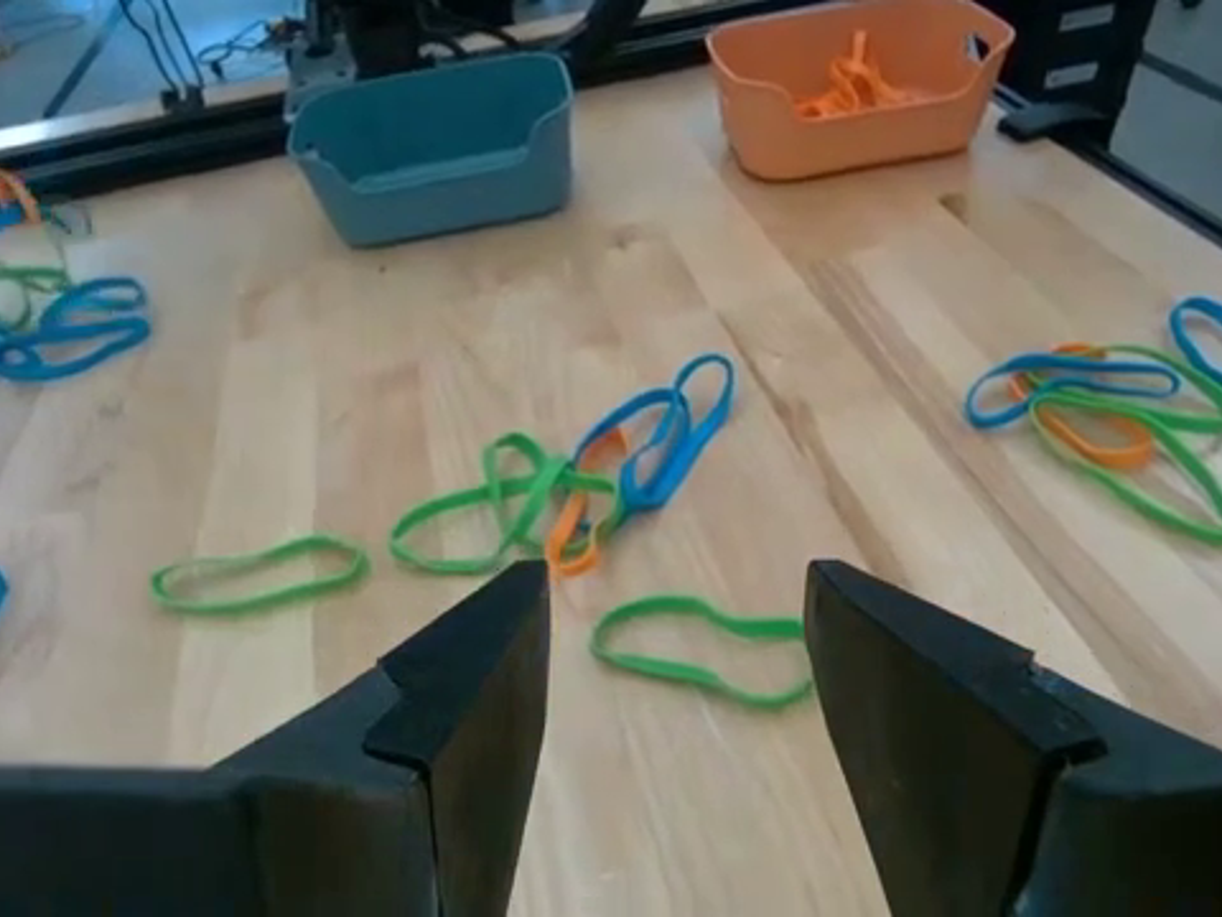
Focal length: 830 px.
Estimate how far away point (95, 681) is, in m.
0.278
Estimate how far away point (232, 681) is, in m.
0.272
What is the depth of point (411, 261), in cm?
45.2
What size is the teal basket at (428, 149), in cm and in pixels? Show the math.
True span ≈ 14.1 cm
Edges: (306, 174), (569, 126)
Span in pixels = √((569 − 306)² + (174 − 126)²) = 267 px
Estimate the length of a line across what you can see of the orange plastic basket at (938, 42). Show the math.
True span ≈ 15.0 cm
Edges: (721, 108), (1002, 59)
Span in pixels = √((1002 − 721)² + (108 − 59)²) = 285 px
